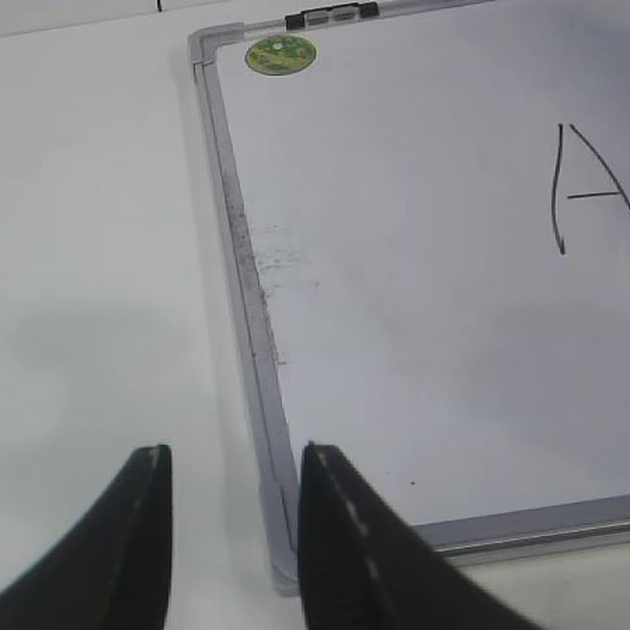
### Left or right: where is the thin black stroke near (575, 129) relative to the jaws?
For the thin black stroke near (575, 129), it's right.

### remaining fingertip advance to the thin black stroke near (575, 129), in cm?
37.5 cm in the pointing direction.

